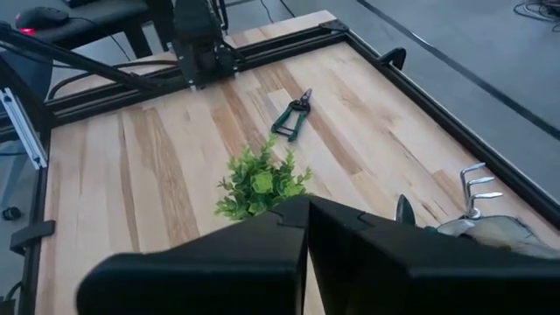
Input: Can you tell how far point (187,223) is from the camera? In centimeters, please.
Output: 45.4
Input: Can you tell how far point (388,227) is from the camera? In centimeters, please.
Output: 6.7
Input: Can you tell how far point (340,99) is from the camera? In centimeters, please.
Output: 62.0
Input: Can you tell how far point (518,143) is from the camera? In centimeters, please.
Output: 162.6
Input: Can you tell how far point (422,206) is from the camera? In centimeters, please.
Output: 45.5
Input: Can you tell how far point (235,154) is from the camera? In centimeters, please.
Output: 53.6
